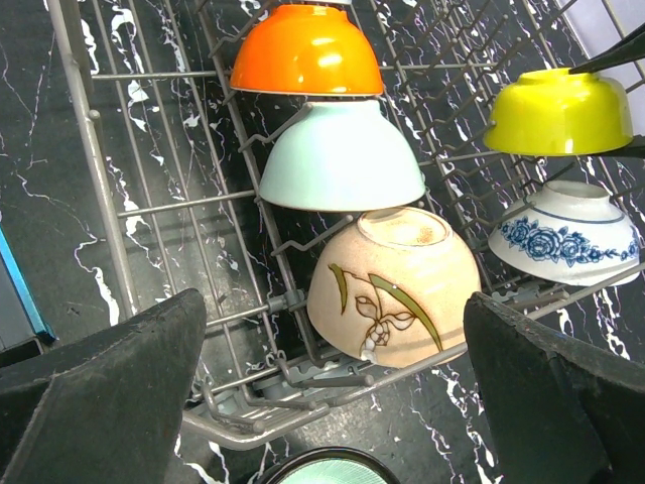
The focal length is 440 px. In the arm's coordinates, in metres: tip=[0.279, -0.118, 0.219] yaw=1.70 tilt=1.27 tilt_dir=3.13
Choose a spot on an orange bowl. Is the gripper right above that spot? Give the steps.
Orange bowl: at (307, 54)
Going straight down, the gripper lands at: (217, 358)
Offset right in the image ≈ 0.017 m
Offset up in the image ≈ 0.184 m
Image right, in the arm's axes = (cos(yaw), sin(yaw)) = (cos(1.70), sin(1.70)) = (-0.129, 0.992)
Image up, in the arm's axes = (-sin(yaw), cos(yaw)) = (-0.992, -0.129)
Move = offset right × image right + offset up × image up = 0.017 × (-0.129, 0.992) + 0.184 × (-0.992, -0.129) = (-0.185, -0.007) m
Target = tip + move = (0.279, -0.118) + (-0.185, -0.007) = (0.094, -0.125) m
Length of the move = √((-0.185)² + (-0.007)²) = 0.185 m
Lined up (within 0.02 m)? 0.185 ≥ 0.02, so no
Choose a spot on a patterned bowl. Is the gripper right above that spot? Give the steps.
Patterned bowl: at (568, 239)
Going straight down, the gripper lands at: (217, 358)
Offset right in the image ≈ 0.219 m
Offset up in the image ≈ 0.081 m
Image right, in the arm's axes = (cos(yaw), sin(yaw)) = (cos(1.70), sin(1.70)) = (-0.129, 0.992)
Image up, in the arm's axes = (-sin(yaw), cos(yaw)) = (-0.992, -0.129)
Move = offset right × image right + offset up × image up = 0.219 × (-0.129, 0.992) + 0.081 × (-0.992, -0.129) = (-0.109, 0.207) m
Target = tip + move = (0.279, -0.118) + (-0.109, 0.207) = (0.170, 0.089) m
Length of the move = √((-0.109)² + 0.207²) = 0.234 m
Lined up (within 0.02 m)? 0.234 ≥ 0.02, so no
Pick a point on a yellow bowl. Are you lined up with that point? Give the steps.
Yellow bowl: at (559, 115)
Going straight down, the gripper lands at: (217, 358)
Offset right in the image ≈ 0.189 m
Offset up in the image ≈ 0.159 m
Image right, in the arm's axes = (cos(yaw), sin(yaw)) = (cos(1.70), sin(1.70)) = (-0.129, 0.992)
Image up, in the arm's axes = (-sin(yaw), cos(yaw)) = (-0.992, -0.129)
Move = offset right × image right + offset up × image up = 0.189 × (-0.129, 0.992) + 0.159 × (-0.992, -0.129) = (-0.182, 0.167) m
Target = tip + move = (0.279, -0.118) + (-0.182, 0.167) = (0.097, 0.049) m
Length of the move = √((-0.182)² + 0.167²) = 0.247 m
Lined up (within 0.02 m)? 0.247 ≥ 0.02, so no
